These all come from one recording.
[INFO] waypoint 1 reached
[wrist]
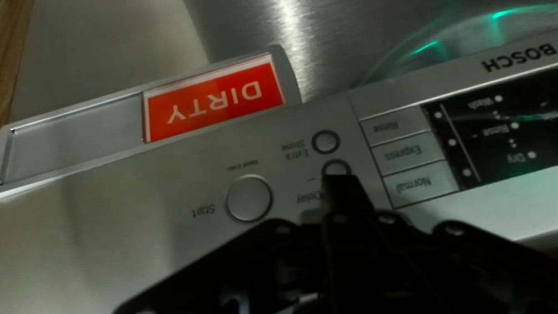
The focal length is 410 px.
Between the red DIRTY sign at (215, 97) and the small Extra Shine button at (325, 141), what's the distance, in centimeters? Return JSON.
{"answer_cm": 7.3}
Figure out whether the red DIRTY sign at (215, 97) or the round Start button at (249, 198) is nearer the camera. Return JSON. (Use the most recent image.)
{"answer": "round Start button"}
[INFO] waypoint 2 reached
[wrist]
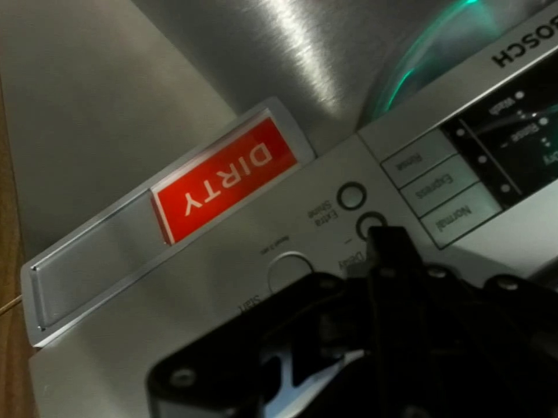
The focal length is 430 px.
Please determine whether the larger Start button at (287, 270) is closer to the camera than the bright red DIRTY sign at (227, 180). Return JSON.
{"answer": true}
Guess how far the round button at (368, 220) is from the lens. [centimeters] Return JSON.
{"answer_cm": 17.8}
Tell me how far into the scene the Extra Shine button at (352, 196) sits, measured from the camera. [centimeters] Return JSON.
{"answer_cm": 18.4}
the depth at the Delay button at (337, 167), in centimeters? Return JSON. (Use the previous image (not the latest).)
{"answer_cm": 18.4}
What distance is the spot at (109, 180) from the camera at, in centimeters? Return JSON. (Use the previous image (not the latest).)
{"answer_cm": 20.3}
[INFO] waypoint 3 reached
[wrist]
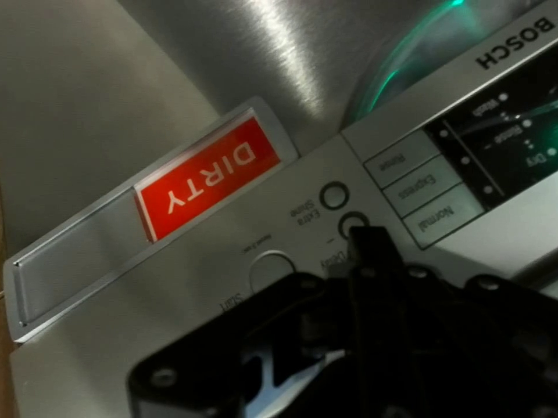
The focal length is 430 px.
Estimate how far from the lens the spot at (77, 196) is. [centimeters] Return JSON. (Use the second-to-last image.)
{"answer_cm": 26.7}
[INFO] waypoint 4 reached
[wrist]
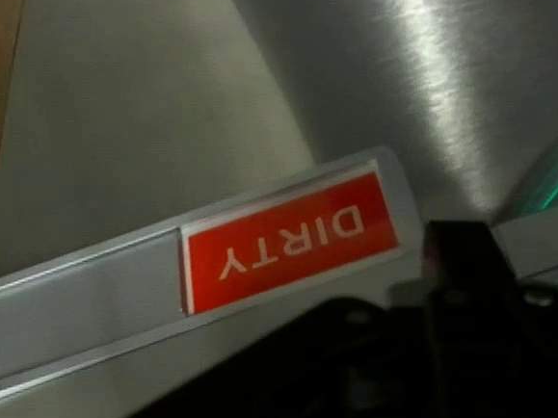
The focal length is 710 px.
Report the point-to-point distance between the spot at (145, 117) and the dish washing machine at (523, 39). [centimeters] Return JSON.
{"answer_cm": 17.0}
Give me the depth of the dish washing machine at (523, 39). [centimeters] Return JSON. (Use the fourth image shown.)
{"answer_cm": 28.2}
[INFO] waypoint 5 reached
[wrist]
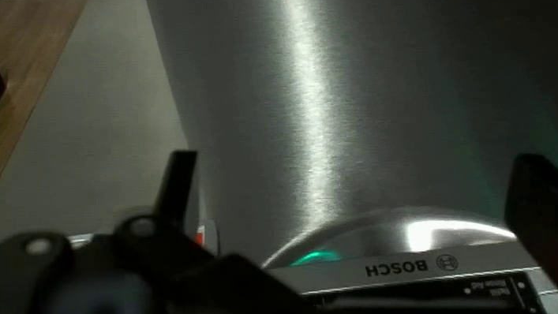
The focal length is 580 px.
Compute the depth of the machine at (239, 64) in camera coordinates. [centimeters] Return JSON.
{"answer_cm": 57.4}
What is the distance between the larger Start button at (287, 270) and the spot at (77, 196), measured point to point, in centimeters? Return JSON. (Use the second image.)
{"answer_cm": 15.3}
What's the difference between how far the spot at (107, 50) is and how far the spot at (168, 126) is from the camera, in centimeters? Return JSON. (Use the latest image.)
{"answer_cm": 13.3}
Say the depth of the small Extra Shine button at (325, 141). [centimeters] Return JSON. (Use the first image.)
{"answer_cm": 19.1}
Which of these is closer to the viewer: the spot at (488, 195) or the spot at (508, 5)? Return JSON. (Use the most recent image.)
{"answer": "spot at (488, 195)"}
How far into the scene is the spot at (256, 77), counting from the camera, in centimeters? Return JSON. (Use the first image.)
{"answer_cm": 23.2}
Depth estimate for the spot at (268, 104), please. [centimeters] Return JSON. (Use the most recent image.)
{"answer_cm": 51.0}
